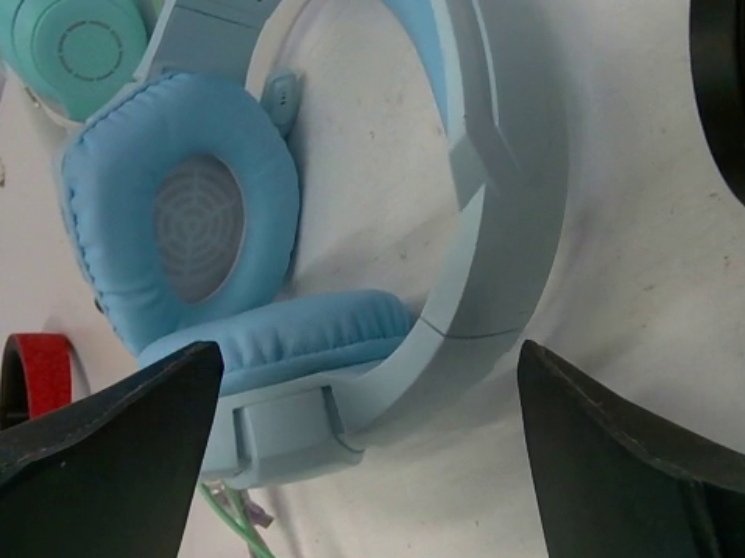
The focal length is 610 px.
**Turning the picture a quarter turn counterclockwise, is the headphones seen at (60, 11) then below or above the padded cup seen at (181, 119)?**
below

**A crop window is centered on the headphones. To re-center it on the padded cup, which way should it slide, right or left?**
right

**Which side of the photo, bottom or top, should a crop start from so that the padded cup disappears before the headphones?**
bottom

